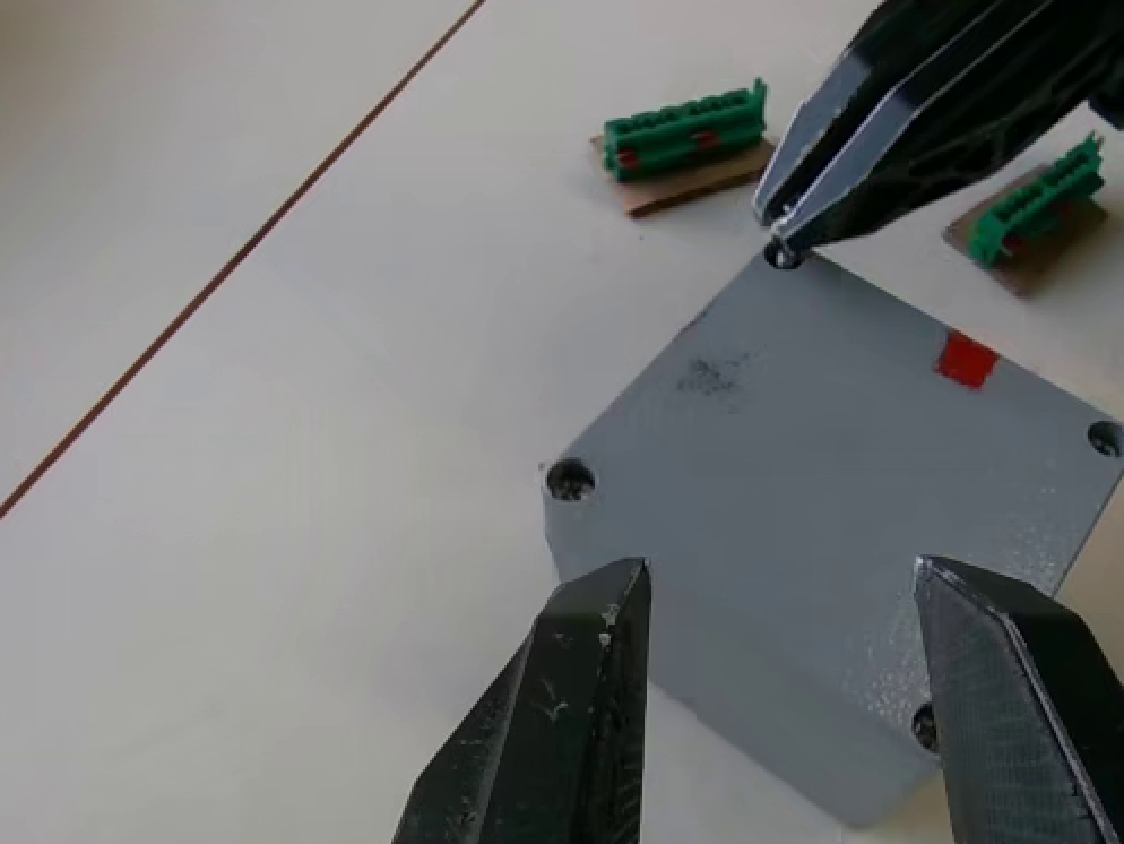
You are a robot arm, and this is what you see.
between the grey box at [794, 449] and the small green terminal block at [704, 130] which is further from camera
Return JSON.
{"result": "small green terminal block"}
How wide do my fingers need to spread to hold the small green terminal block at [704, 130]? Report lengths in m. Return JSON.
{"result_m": 0.015}
